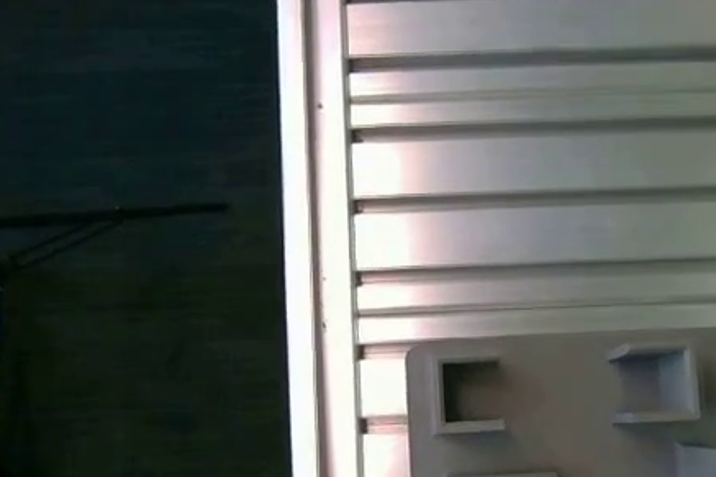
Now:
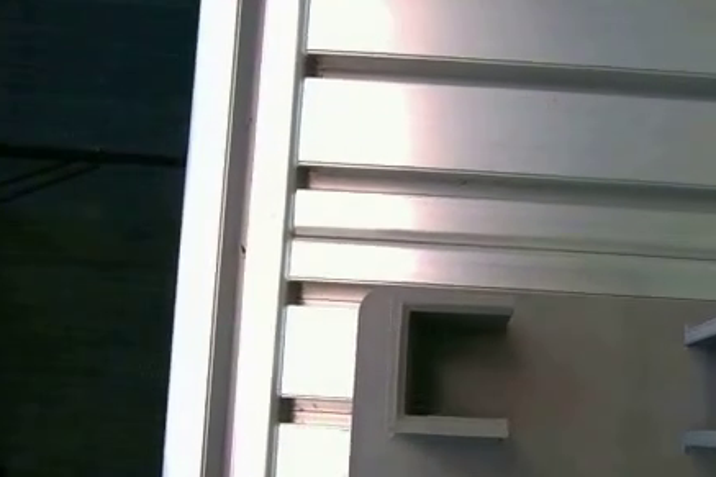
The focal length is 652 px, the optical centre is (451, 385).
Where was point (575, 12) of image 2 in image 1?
[520, 156]
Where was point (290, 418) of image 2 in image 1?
[366, 430]
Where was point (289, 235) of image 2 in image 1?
[355, 316]
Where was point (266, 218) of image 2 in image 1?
[339, 307]
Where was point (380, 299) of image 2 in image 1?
[421, 355]
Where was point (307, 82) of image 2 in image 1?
[356, 218]
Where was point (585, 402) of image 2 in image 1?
[549, 402]
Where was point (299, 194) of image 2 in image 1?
[358, 289]
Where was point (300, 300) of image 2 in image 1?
[365, 355]
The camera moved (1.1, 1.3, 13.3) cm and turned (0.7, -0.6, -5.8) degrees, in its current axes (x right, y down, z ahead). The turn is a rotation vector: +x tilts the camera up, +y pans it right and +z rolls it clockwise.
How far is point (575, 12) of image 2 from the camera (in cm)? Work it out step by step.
In image 1: (520, 156)
Lens distortion: small
Without the rotation = (520, 156) rotated by (-0.7, 0.6, 5.8) degrees = (549, 173)
Shift in y = 173 − 12 = 161 px
Pixels from centre = 173 − 385 = -212 px
Depth = (focal length × move down − pixels from centre × move ahead) ÷ shift = (652 × 1.3 − (-212) × 13.3) ÷ 161 = (847.6 − (-2819.6)) ÷ 161 = 3667.2 ÷ 161 = 22.8 cm
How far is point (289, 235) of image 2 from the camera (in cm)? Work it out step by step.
In image 1: (355, 316)
Lens distortion: small
Without the rotation = (355, 316) rotated by (-0.7, 0.6, 5.8) degrees = (369, 315)
Shift in x = 369 − 289 = 80 px
Pixels from centre = 369 − 451 = -82 px
Depth = (focal length × move right − pixels from centre × move ahead) ÷ shift = (652 × 1.1 − (-82) × 13.3) ÷ 80 = (717.2 − (-1090.6)) ÷ 80 = 1807.8 ÷ 80 = 22.6 cm
